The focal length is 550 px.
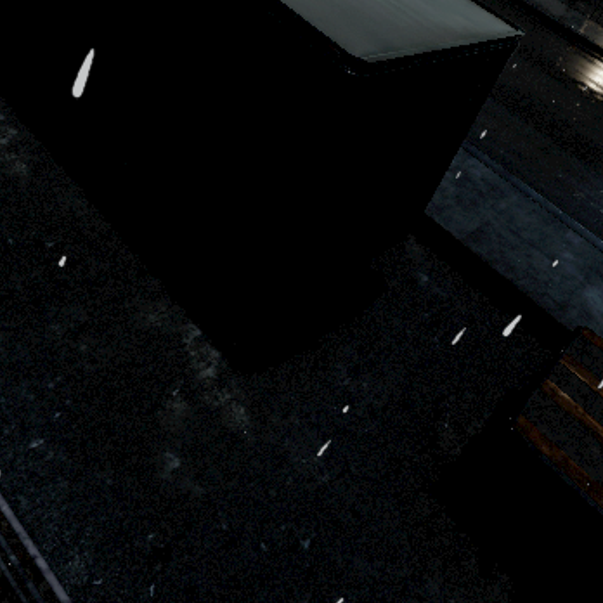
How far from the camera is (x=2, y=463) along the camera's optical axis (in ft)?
17.7

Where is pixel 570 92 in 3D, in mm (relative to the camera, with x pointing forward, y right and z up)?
(15025, 7877, 6109)

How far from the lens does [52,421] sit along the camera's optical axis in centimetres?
586

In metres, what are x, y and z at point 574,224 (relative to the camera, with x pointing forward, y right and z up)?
(9.92, 5.16, 1.48)

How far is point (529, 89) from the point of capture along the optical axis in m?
14.3

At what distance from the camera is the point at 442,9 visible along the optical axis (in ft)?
16.6

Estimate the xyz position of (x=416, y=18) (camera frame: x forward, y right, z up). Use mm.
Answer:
(4690, 1046, 2557)

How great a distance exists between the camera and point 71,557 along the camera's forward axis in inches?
195

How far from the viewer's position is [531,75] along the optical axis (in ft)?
49.3

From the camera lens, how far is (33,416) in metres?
5.85

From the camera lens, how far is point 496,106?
13.0m

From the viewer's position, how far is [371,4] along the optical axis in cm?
460
